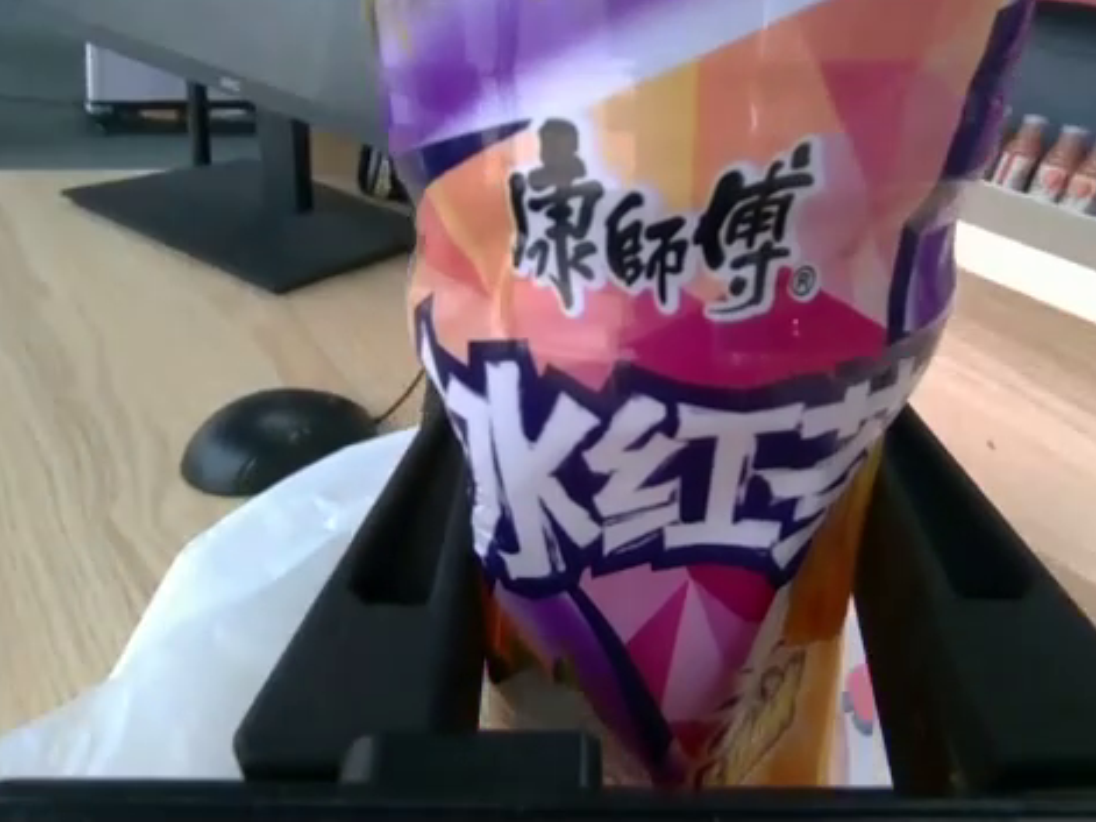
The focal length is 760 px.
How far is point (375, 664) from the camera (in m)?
0.073
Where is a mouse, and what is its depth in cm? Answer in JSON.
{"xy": [282, 427], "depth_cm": 35.3}
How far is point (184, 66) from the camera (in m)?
0.581
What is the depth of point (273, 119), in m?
0.584
